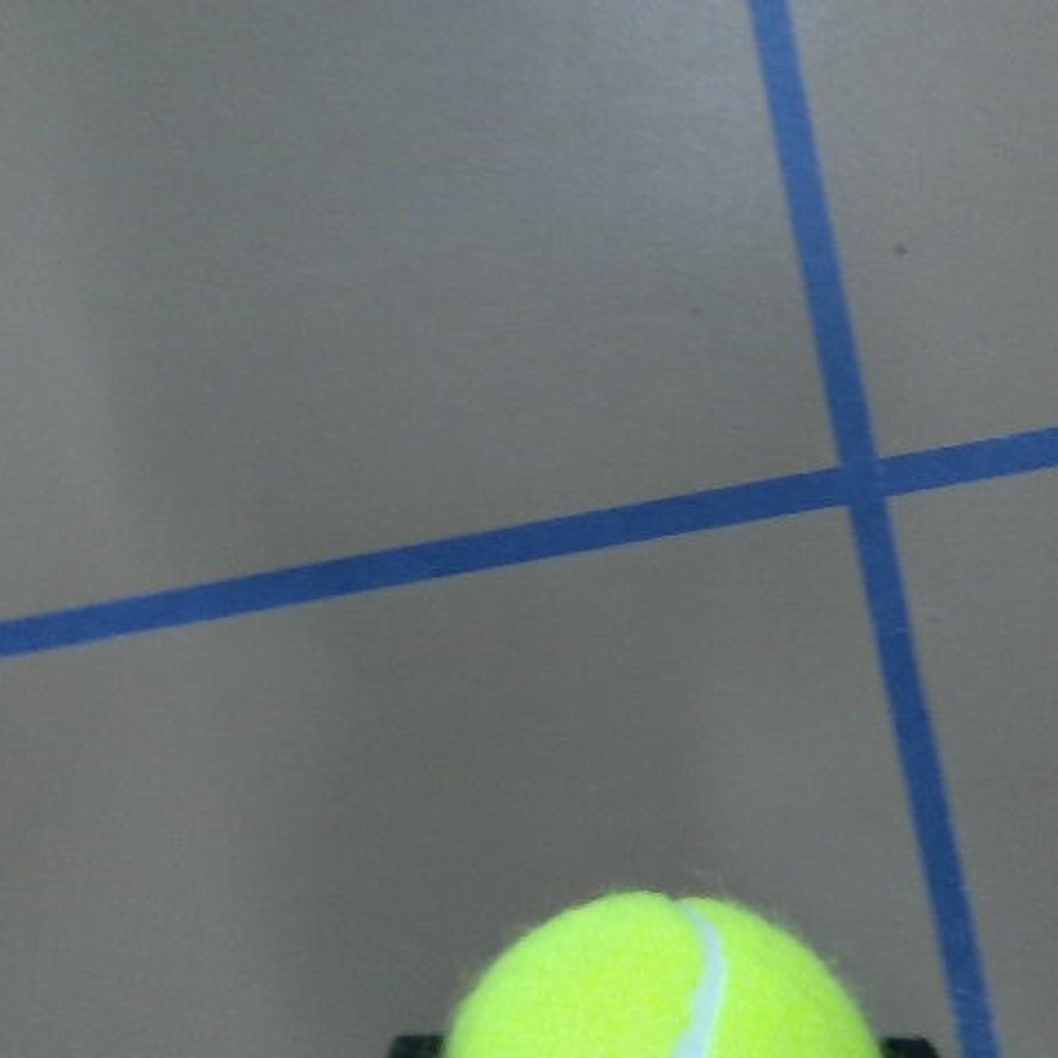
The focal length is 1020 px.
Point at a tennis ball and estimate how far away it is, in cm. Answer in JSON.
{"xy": [640, 975], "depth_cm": 13.1}
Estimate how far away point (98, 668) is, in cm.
28.4
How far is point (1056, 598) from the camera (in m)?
0.264
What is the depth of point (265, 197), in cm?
28.0
